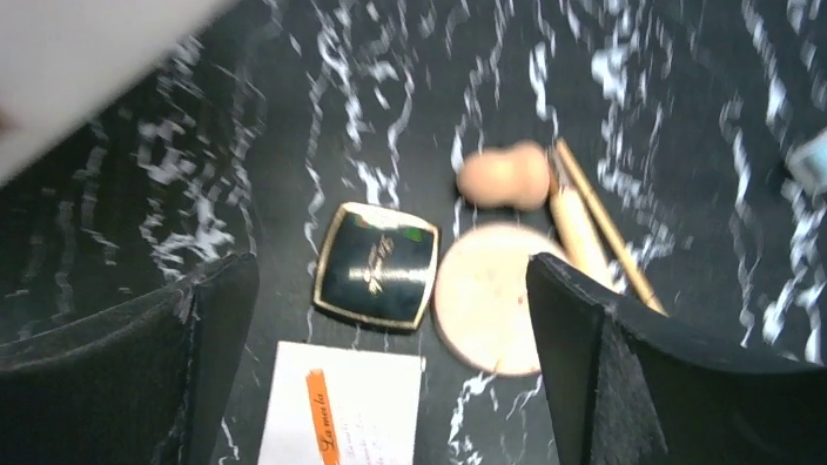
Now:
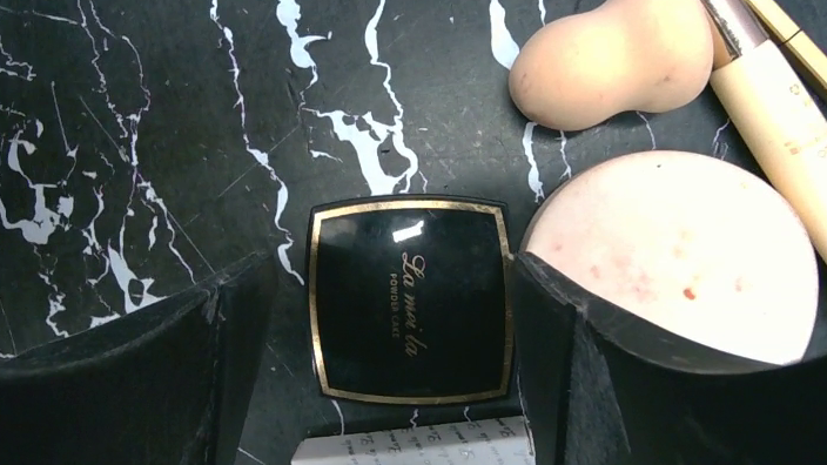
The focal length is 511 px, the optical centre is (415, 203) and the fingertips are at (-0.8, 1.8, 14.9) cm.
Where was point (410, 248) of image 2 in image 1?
[387, 234]
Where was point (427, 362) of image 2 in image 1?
[378, 298]
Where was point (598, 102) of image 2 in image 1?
[495, 191]
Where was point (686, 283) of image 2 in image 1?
[520, 294]
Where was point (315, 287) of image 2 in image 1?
[331, 242]
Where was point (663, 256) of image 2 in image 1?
[511, 277]
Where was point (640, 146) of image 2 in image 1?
[511, 223]
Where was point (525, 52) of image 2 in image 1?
[467, 164]
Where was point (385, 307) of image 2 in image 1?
[365, 262]
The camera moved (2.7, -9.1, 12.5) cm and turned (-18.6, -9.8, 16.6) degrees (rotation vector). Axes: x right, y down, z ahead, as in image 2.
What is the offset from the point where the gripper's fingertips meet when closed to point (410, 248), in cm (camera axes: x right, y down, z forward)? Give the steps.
In image 1: (387, 234)
Lens distortion: small
Without the rotation = (387, 234) rotated by (18.6, 9.8, -16.6) degrees = (460, 61)
Shift in y = 61 - 248 = -187 px
Pixels from centre = 61 - 203 = -142 px
Depth = (focal length * move down - pixels from centre * move ahead) / shift = (511 * (-9.1) - (-142) * 12.5) / (-187) = (-4650.1 - (-1775)) / (-187) = -2875.1 / (-187) = 15.4 cm
Right of the camera = (x - centre x) * depth / focal length = (410 - 415) * 15.4 / 511 = -0.2 cm
Down from the camera = (y - centre y) * depth / focal length = (248 - 203) * 15.4 / 511 = 1.4 cm
From the fingertips = (right, down, depth) - fingertips = (-0.2, 1.4, 15.4) - (-0.8, 1.8, 14.9) = (0.6, -0.4, 0.5) cm
Between the fingers? maybe
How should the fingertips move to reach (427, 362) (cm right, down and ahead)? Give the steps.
In image 1: (378, 298)
Lens distortion: small
Without the rotation = (378, 298) rotated by (18.6, 9.8, -16.6) degrees = (470, 126)
Shift in y = 126 - 362 = -236 px
Pixels from centre = 126 - 203 = -77 px
Depth = (focal length * move down - pixels from centre * move ahead) / shift = (511 * (-9.1) - (-77) * 12.5) / (-236) = (-4650.1 - (-962.5)) / (-236) = -3687.6 / (-236) = 15.6 cm
Right of the camera = (x - centre x) * depth / focal length = (427 - 415) * 15.6 / 511 = 0.4 cm
Down from the camera = (y - centre y) * depth / focal length = (362 - 203) * 15.6 / 511 = 4.9 cm
From the fingertips = (right, down, depth) - fingertips = (0.4, 4.9, 15.6) - (-0.8, 1.8, 14.9) = (1.2, 3.1, 0.7) cm
Between the fingers? no
